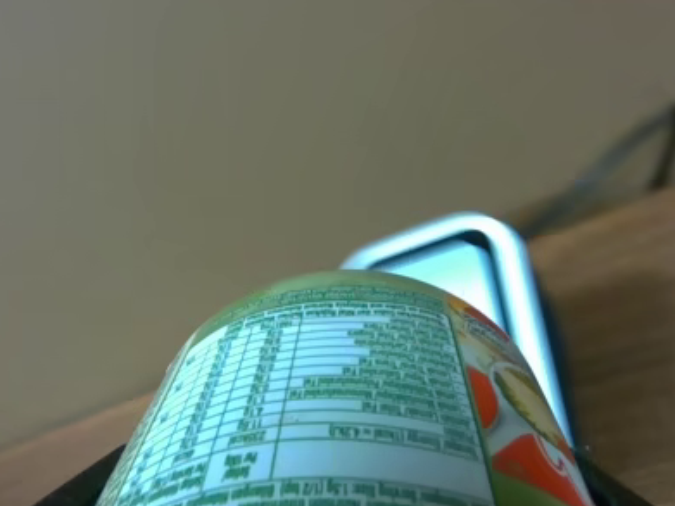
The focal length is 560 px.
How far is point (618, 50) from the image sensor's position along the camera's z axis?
0.255m

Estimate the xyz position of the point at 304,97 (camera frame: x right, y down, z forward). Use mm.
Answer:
(-16, -77, 280)

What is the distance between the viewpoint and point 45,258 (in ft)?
1.212

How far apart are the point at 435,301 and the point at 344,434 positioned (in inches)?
1.29

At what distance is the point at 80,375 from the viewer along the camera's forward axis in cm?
46.9

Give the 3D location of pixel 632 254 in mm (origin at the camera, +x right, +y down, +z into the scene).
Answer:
(154, 1, 287)

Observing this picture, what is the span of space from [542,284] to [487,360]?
248 millimetres

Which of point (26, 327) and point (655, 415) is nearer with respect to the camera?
point (655, 415)

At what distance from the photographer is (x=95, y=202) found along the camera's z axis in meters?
0.333

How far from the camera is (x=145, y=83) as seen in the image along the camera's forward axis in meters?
0.277

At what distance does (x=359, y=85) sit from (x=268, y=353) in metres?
0.223

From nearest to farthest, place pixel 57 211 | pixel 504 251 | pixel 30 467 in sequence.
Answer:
pixel 504 251, pixel 57 211, pixel 30 467

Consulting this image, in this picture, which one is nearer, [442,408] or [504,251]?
[442,408]

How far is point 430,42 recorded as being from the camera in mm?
257

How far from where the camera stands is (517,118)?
282 mm

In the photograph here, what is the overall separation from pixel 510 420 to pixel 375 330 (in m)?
0.021

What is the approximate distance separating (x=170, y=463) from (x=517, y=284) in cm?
18.1

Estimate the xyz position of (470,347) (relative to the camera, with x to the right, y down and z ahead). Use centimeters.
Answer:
(1.9, 1.3, 7.8)

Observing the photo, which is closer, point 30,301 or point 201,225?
point 201,225

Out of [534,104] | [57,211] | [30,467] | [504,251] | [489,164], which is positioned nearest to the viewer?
[504,251]

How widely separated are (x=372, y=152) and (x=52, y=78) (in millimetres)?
162

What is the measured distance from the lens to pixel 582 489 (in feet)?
0.225

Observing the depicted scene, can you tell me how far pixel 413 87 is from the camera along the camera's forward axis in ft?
0.894
